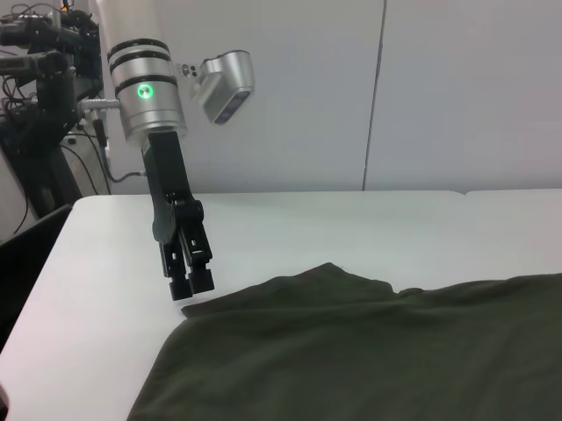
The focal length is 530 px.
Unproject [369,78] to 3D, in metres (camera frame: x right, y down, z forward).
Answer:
(0.126, -0.203, 0.807)

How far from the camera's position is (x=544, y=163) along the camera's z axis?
2.961 ft

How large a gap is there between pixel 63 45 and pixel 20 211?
1.800 ft

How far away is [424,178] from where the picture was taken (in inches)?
34.89

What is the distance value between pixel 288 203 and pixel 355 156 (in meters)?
0.15

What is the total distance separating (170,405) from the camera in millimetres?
397

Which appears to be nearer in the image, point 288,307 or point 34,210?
point 288,307

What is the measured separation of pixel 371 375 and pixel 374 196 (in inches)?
17.04

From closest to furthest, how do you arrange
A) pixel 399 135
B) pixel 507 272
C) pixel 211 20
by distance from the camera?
pixel 507 272, pixel 211 20, pixel 399 135

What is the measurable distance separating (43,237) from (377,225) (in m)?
0.43

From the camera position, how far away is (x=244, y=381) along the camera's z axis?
1.387 ft

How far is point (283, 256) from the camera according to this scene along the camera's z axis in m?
0.63

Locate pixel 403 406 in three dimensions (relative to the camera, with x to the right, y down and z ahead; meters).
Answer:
(0.088, 0.146, 0.402)

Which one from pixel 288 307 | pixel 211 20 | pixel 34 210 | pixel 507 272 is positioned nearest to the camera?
pixel 288 307

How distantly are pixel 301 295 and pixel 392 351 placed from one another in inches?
4.66

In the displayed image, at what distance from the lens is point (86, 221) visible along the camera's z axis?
0.69 meters

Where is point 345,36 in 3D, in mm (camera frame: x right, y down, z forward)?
(87, -257, 778)

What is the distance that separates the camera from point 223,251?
63.7 cm

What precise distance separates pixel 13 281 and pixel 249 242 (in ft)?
0.95

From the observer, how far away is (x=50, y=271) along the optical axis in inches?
22.58

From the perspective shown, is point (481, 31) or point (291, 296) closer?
point (291, 296)

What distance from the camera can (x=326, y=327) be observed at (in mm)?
490
